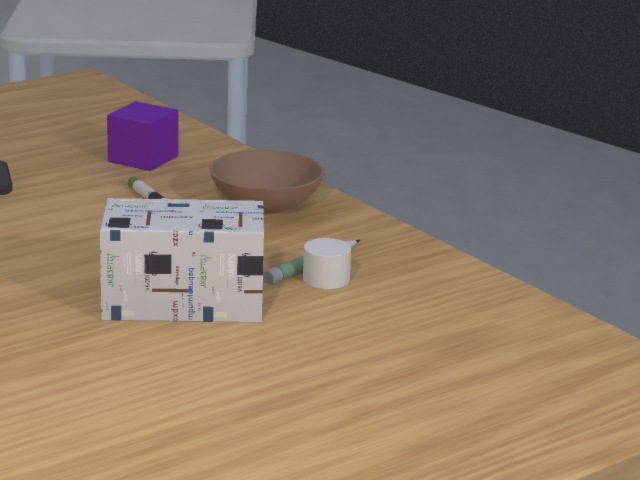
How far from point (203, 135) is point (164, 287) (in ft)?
1.42

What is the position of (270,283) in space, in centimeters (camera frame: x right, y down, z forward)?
(-3.9, 3.5, 134.4)

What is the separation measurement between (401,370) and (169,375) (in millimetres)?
166

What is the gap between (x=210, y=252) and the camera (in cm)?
125.5

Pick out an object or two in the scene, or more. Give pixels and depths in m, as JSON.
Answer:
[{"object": "bowl", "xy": [267, 176], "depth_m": 1.538}, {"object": "cylinder", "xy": [326, 263], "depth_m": 1.332}]

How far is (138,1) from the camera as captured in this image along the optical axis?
315.0 cm

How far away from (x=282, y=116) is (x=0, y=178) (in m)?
2.51

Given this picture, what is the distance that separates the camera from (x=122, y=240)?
4.098 feet

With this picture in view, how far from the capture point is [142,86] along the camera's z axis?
164.94 inches

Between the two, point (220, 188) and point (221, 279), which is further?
point (220, 188)

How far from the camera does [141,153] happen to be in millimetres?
1572

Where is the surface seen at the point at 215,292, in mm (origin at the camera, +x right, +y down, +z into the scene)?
(-78, 39, 1268)

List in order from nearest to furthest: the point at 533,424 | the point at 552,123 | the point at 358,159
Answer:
the point at 533,424
the point at 358,159
the point at 552,123

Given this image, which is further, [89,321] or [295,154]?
[295,154]

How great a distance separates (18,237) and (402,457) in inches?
18.31

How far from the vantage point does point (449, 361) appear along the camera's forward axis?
1230 millimetres

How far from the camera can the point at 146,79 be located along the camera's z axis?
4244mm

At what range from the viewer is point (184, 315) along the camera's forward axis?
1.27 meters
